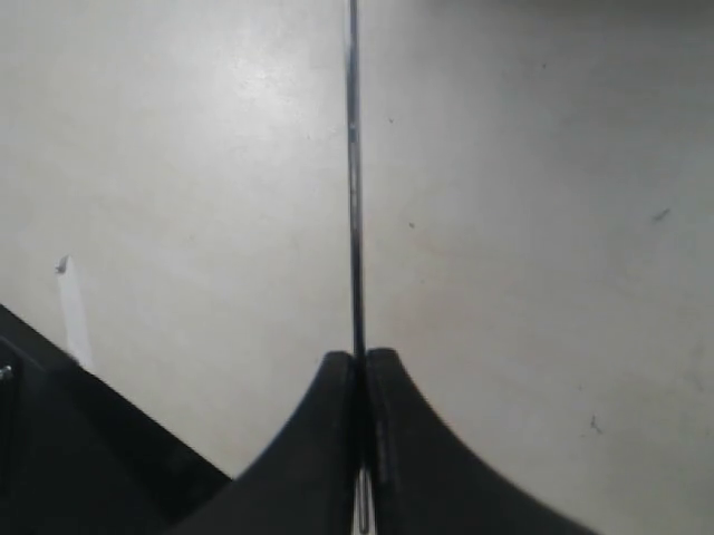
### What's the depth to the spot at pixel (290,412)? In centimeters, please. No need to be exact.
23 centimeters

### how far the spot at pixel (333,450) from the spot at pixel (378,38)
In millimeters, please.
166 millimeters

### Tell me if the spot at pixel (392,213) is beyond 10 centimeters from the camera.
Yep

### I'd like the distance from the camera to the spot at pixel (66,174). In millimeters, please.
318 millimeters

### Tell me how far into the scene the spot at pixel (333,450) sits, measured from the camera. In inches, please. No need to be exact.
3 inches

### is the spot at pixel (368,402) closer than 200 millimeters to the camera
Yep

